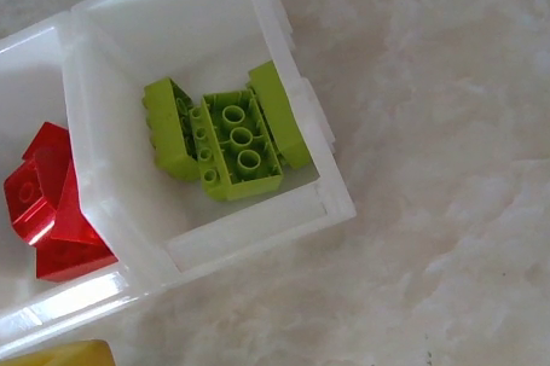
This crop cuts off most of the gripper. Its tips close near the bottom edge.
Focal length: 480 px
Input: Would the gripper have to move left or right to meet the green bin located at (323, 207)? Use a full sentence.
Output: To center on the green bin located at (323, 207), the arm must translate left.
Input: Depth of the green bin located at (323, 207) from the viewer, in centimetres? Use a full sentence.
Output: From where the picture was taken, the green bin located at (323, 207) is about 26.3 cm away.
